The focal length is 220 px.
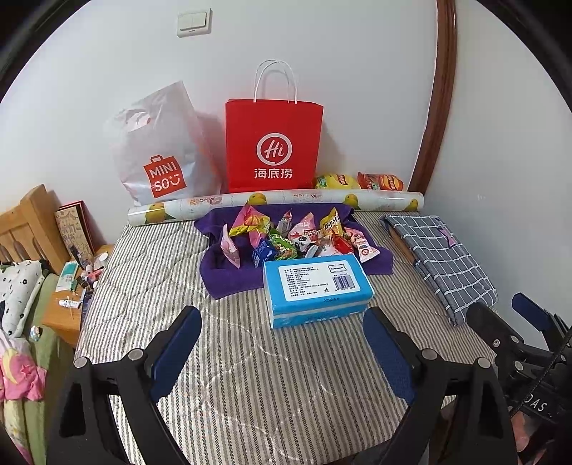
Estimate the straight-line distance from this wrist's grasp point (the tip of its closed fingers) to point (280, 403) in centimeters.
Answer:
18.8

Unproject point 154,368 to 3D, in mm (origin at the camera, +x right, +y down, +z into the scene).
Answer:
(-47, 44, 62)

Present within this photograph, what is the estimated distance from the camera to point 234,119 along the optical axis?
0.418 m

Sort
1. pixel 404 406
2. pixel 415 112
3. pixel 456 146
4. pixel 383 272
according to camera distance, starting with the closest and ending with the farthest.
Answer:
1. pixel 404 406
2. pixel 383 272
3. pixel 456 146
4. pixel 415 112

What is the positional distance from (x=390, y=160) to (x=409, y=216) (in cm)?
26.9

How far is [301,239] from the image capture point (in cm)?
39.9

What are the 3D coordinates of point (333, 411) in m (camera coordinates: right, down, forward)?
(0.066, 0.209, 0.220)

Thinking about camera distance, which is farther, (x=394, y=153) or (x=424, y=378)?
(x=394, y=153)

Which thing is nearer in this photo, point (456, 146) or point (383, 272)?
point (383, 272)

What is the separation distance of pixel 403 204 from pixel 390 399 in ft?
1.827

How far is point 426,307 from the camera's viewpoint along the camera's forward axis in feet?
1.151

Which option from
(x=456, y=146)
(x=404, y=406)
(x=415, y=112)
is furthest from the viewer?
(x=415, y=112)

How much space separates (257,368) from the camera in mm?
264

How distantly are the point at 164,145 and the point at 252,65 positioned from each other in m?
0.311

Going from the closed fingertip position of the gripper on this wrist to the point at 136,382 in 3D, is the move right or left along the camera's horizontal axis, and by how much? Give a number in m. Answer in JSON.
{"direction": "left", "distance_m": 0.050}

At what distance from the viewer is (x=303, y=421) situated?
210 mm

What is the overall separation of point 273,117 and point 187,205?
0.285 meters

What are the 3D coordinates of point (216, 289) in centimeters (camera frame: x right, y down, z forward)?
(-10.7, 6.6, 34.4)

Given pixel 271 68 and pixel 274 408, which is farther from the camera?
pixel 271 68

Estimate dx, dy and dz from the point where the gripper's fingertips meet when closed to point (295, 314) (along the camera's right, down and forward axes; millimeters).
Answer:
(20, 56, 166)

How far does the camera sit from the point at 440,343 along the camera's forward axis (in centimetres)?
28.9

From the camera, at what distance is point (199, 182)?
482 mm

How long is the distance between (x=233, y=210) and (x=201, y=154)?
0.156 meters

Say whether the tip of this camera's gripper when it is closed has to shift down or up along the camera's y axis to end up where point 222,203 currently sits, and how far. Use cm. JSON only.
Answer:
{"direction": "up", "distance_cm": 14.0}

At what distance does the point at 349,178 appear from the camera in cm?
64.7

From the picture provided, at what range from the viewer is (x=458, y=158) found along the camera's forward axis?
51.9 centimetres

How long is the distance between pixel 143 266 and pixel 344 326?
0.397 m
